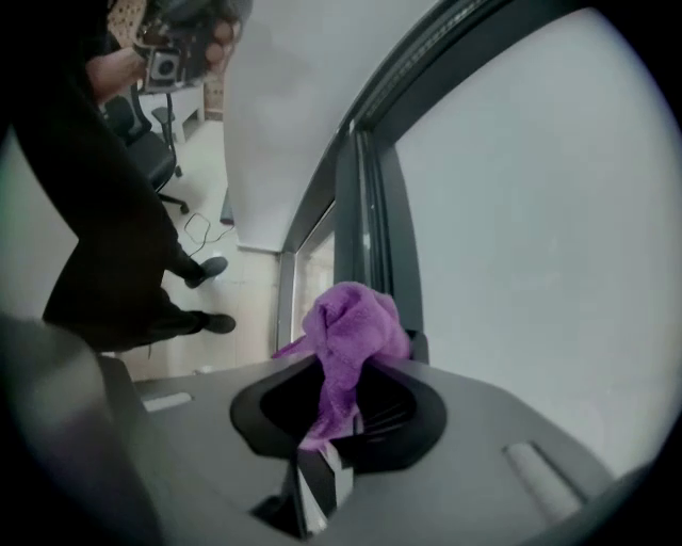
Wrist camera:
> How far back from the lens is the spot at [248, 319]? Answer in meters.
0.840 meters
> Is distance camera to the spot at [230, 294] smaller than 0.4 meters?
No
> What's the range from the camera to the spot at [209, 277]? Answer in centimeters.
80.8 centimeters
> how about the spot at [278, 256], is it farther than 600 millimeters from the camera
Yes
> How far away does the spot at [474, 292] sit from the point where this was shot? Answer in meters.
0.147 meters
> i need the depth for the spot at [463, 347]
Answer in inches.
5.8 inches
